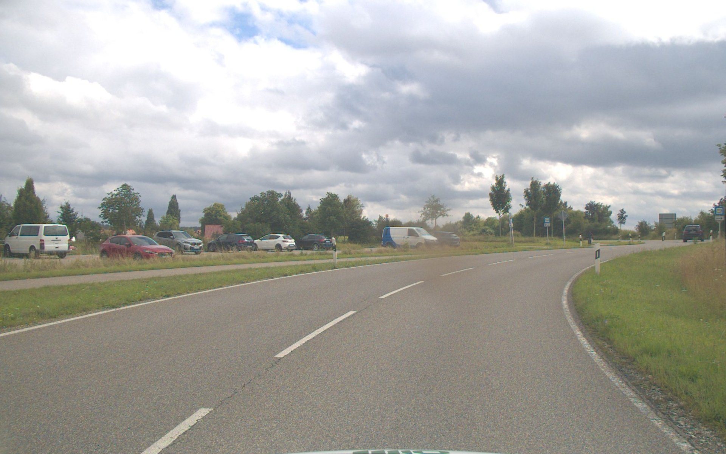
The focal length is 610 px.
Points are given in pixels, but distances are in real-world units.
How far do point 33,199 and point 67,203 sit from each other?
49.3 feet

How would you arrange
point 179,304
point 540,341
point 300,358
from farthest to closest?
1. point 179,304
2. point 540,341
3. point 300,358

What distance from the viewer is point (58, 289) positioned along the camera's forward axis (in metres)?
14.4

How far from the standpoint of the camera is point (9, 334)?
7.84 meters

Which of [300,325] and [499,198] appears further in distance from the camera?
[499,198]

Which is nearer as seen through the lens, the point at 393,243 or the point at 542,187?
the point at 393,243

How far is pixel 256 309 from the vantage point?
35.0 feet

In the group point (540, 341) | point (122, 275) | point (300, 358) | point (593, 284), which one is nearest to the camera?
point (300, 358)

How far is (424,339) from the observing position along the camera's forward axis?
8.42m

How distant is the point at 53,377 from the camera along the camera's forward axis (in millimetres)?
5855

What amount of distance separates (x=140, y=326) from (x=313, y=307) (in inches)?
128

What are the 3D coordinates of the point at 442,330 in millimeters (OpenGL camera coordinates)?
(1100, -1524, -9154)

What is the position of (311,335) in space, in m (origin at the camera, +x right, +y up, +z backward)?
(-0.79, -1.47, -8.42)

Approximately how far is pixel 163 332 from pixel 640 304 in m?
8.70

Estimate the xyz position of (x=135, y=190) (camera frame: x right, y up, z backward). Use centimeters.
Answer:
(-1726, 228, -4503)

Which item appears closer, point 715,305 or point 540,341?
point 540,341

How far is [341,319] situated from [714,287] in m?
8.75

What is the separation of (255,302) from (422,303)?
3.25 m

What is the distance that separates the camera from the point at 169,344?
747 cm

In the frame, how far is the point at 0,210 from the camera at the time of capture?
62702 mm

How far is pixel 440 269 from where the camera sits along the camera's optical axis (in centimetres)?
2024

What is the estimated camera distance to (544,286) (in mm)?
15750

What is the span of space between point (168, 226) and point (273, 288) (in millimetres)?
58312
